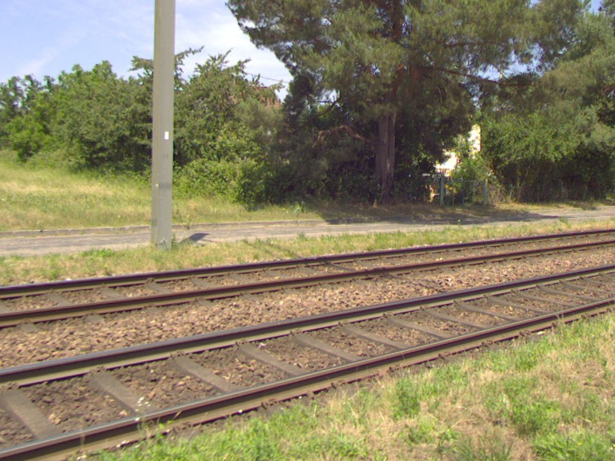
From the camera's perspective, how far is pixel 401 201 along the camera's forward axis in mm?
26836

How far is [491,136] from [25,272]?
2865 cm

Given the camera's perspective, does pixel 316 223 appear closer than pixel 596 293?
No

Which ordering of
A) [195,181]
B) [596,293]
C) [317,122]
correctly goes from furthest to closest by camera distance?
[195,181]
[317,122]
[596,293]

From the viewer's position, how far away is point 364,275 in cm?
1048

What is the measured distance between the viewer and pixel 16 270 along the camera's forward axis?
31.3 feet

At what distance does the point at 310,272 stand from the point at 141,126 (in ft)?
82.2

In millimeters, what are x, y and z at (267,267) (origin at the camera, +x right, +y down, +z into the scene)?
(-699, 615, 11051)

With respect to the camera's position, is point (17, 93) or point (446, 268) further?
point (17, 93)

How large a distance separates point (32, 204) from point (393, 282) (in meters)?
12.7

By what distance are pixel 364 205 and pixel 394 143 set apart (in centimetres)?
298

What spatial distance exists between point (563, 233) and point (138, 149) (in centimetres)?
2711

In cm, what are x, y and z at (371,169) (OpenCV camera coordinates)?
(270, -247, 2619)

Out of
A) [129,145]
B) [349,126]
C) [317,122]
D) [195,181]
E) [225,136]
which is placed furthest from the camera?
[129,145]

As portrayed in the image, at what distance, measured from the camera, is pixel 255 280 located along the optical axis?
10064 millimetres

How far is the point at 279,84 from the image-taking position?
36486mm

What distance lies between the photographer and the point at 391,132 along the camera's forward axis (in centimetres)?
2554

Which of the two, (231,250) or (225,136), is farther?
(225,136)

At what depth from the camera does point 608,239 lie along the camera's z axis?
16.0 m

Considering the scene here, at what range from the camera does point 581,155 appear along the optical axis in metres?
36.6

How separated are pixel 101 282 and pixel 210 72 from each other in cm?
2648

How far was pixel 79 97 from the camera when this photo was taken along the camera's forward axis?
147 feet

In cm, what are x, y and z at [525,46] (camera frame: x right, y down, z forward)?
(703, -569, 1970)
